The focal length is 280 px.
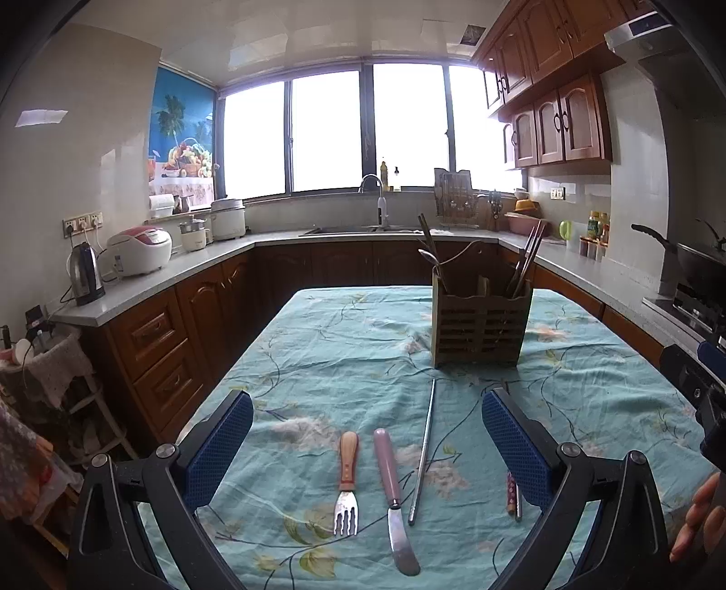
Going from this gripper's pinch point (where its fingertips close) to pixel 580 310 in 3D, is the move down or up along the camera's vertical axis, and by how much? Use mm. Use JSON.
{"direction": "up", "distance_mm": 36}

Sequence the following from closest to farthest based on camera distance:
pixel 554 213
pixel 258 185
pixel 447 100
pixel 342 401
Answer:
1. pixel 342 401
2. pixel 554 213
3. pixel 447 100
4. pixel 258 185

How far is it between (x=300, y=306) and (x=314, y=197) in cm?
161.5

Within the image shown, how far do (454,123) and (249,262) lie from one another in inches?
73.76

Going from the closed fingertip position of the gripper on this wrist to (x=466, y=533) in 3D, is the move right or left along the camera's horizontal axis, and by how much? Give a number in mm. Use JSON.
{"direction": "right", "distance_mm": 85}

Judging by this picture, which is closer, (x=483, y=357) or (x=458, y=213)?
(x=483, y=357)

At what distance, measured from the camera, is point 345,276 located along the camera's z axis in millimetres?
1582

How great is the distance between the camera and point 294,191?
210.2 cm

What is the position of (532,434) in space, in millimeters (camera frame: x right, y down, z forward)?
(52, 39, 71)

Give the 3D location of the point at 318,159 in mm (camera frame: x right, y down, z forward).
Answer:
(-401, -1232, 2014)

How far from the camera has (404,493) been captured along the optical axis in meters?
0.221

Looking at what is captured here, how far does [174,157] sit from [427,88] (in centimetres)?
202.9

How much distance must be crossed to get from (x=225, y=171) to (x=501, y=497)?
2.730m

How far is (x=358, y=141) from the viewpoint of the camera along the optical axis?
1939 millimetres

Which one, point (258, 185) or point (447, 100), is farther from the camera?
point (258, 185)

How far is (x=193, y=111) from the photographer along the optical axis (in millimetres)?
1490

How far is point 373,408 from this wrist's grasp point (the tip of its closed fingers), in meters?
0.224

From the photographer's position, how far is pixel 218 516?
0.179m

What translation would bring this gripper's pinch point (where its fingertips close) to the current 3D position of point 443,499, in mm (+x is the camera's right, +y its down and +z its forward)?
(71, 140, 78)

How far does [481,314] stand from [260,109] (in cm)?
252.0

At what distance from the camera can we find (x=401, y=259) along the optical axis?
4.982 ft

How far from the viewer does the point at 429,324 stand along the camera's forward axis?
1.804ft

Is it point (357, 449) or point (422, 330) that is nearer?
point (357, 449)

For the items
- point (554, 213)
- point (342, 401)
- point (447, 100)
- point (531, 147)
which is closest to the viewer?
point (342, 401)

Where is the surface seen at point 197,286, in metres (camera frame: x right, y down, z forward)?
(-0.742, -0.107, 1.057)

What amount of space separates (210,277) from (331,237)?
26.82 inches

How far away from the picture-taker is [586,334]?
466mm
